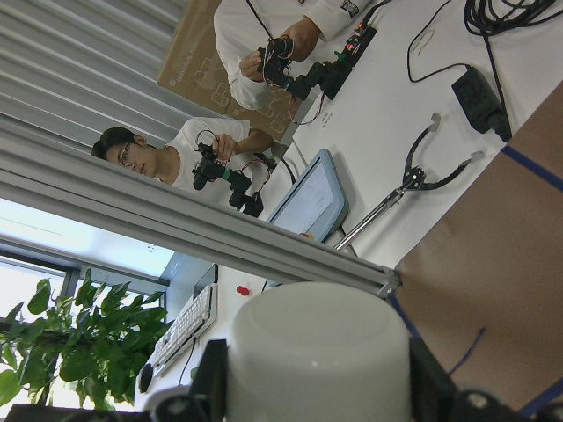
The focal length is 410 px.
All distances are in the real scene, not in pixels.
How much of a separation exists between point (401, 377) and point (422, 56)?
879 millimetres

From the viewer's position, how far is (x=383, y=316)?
13.0 centimetres

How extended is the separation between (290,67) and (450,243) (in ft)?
2.884

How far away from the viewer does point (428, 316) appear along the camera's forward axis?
1.688 feet

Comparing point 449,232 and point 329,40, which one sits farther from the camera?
point 329,40

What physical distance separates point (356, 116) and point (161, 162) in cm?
83.0

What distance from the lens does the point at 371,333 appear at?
12.1 centimetres

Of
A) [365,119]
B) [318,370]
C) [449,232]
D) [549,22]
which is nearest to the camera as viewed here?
[318,370]

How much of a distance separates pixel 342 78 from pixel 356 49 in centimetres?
8.2

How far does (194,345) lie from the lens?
117.2cm

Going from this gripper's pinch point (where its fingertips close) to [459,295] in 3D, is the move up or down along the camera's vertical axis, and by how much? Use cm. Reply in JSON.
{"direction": "down", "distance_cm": 4.5}

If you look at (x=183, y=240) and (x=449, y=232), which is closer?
(x=183, y=240)

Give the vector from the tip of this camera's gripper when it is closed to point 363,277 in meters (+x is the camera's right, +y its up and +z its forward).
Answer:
(0.101, -0.036, 0.415)

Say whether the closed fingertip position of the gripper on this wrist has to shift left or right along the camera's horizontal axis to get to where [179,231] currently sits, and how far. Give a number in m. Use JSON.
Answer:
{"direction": "left", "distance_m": 0.120}

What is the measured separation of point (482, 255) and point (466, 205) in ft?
0.264

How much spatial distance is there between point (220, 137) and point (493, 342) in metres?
1.060

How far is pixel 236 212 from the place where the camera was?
0.476 m

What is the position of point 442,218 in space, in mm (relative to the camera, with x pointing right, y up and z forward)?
(219, -10, 564)

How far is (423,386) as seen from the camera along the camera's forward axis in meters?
0.130

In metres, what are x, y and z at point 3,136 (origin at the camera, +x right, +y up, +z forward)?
(-0.242, 0.064, 0.352)

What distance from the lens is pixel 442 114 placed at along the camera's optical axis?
751mm

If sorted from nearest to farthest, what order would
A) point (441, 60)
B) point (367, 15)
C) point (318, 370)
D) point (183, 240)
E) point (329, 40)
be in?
point (318, 370)
point (183, 240)
point (441, 60)
point (367, 15)
point (329, 40)

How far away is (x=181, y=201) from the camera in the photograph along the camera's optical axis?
437 millimetres

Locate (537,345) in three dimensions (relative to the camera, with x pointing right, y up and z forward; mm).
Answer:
(251, -133, 402)

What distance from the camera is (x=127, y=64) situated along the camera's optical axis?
302.8 centimetres

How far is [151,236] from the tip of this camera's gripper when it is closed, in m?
0.306

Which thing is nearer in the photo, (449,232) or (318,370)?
(318,370)
